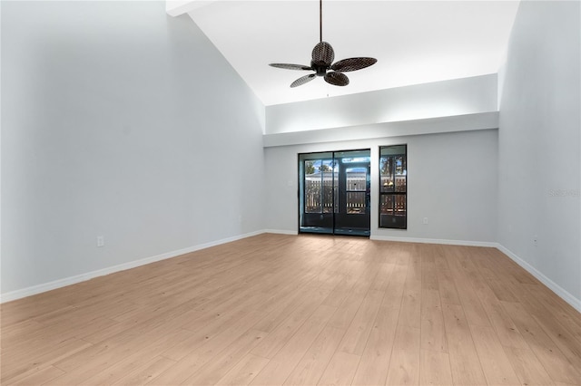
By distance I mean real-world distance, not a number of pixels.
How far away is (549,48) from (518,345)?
3.26 m

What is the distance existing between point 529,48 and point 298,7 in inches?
137

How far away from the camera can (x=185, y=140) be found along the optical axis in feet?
16.6

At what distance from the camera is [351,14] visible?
468cm

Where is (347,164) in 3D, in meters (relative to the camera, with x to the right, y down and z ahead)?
(1.57, -0.79, 7.64)

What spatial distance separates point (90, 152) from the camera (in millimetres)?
3602

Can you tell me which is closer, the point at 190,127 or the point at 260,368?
the point at 260,368

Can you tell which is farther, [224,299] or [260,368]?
[224,299]

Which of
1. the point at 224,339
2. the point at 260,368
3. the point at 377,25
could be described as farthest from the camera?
the point at 377,25

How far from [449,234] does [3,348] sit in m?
6.65

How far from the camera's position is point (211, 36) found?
5602mm

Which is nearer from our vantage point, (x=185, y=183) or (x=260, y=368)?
(x=260, y=368)

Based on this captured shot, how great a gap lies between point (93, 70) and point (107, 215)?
193 centimetres

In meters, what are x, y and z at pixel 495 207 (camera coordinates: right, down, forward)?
(4.05, 0.30, 5.46)

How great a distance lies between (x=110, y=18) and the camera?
3.81 metres

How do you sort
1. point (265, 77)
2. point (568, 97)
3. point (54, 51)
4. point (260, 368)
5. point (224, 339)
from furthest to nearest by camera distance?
point (265, 77), point (54, 51), point (568, 97), point (224, 339), point (260, 368)

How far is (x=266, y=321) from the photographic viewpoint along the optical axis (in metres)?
2.36

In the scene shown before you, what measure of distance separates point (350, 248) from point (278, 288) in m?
2.62

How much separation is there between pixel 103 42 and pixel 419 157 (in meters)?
5.98

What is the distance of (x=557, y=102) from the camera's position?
2.94 metres

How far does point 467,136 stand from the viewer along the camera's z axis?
18.6 feet

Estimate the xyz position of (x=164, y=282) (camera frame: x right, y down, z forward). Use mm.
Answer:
(-1567, 1114, 3438)

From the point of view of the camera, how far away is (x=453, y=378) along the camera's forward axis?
5.20ft
